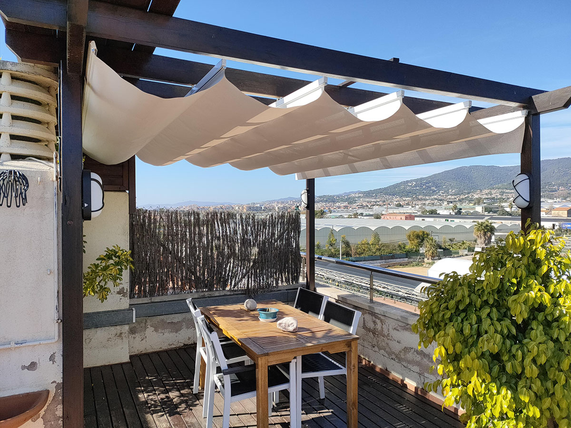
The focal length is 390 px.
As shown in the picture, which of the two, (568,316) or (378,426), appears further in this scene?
(378,426)

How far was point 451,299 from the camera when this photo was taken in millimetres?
2596

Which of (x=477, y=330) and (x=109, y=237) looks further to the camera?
(x=109, y=237)

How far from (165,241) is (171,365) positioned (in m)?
1.65

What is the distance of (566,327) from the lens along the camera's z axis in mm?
2143

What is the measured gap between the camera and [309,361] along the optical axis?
12.5ft

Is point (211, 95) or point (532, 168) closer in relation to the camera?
point (211, 95)

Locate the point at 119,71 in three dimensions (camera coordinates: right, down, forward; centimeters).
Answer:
(-120, -103, 284)

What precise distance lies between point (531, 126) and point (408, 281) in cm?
214

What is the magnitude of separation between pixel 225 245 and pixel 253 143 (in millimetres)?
2475

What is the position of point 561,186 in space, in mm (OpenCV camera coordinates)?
(9544, -947, 13602)

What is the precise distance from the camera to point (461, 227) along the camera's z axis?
46594 millimetres

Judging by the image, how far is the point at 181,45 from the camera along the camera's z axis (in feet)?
7.09

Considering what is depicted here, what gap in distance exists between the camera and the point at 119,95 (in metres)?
2.27

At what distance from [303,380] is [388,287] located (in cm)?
193

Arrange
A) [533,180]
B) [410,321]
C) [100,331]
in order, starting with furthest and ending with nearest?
[100,331] > [410,321] > [533,180]

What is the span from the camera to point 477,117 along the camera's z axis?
3.59 meters

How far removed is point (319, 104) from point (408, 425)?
2.84m

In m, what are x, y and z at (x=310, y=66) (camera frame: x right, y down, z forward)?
(0.16, -0.91, 2.42)

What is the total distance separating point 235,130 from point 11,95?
1.82m

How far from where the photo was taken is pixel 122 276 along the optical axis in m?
4.96

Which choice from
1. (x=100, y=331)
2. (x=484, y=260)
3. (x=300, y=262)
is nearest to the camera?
(x=484, y=260)

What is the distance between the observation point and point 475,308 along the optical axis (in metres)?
2.49
